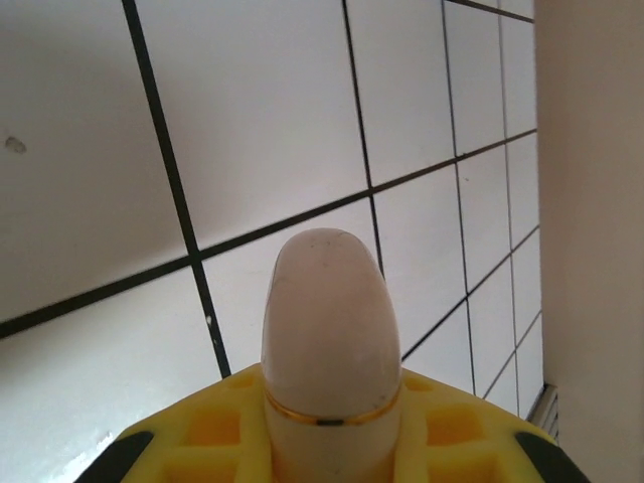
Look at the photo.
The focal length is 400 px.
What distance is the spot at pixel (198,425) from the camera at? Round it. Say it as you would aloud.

Seven centimetres

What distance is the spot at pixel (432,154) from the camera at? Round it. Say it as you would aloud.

Twenty-four centimetres

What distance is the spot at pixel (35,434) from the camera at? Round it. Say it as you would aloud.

Ten centimetres

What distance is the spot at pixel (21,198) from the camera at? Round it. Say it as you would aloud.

Ten centimetres

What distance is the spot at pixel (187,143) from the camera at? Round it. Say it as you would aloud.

Thirteen centimetres

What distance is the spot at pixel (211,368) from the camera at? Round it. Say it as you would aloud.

Fourteen centimetres

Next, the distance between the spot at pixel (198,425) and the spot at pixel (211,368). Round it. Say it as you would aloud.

Seven centimetres

